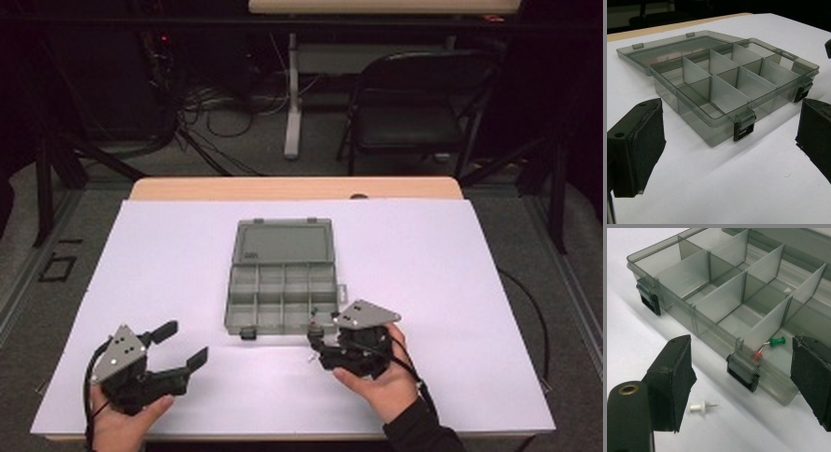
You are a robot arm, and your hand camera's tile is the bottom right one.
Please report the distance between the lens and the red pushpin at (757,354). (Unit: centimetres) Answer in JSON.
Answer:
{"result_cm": 13.6}
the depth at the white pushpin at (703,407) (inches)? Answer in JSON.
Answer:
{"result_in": 6.0}
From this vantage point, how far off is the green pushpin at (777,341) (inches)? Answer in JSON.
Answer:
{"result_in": 7.3}
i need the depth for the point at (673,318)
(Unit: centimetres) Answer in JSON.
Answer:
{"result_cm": 21.0}
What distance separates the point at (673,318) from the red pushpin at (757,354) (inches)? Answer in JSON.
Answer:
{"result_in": 4.2}
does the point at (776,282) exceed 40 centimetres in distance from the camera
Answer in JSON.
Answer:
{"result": false}
